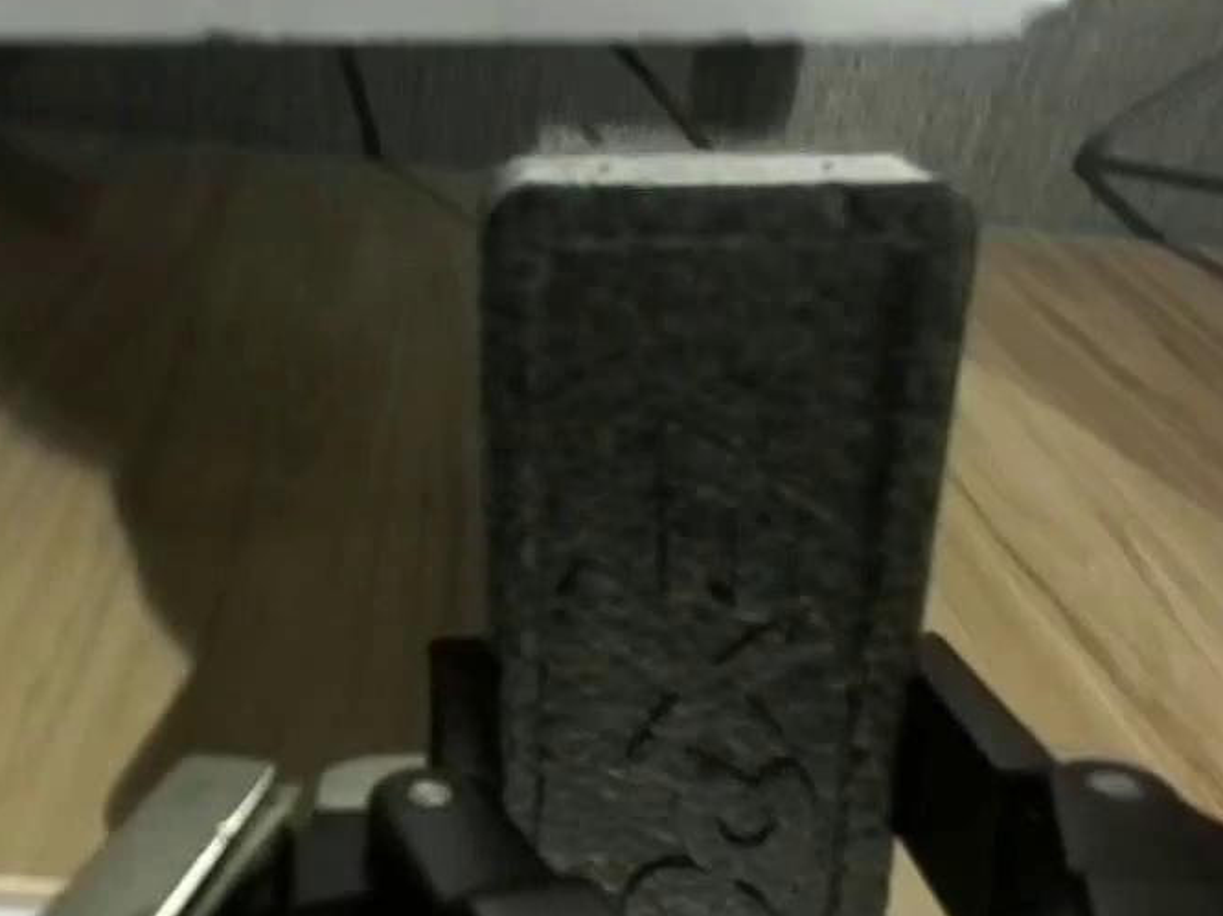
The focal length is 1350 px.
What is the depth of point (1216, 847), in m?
0.124
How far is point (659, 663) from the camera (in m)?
0.154
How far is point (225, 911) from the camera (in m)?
0.106
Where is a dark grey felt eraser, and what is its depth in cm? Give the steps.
Pixel: (727, 379)
Edges: (487, 580), (927, 584)
Size in the image = √((927 − 487)² + (584 − 580)²) = 440 px
Real size ≈ 4.9 cm
Distance from the camera = focal length × real size / size in the image = 1350 × 4.9 / 440 = 15.0 cm
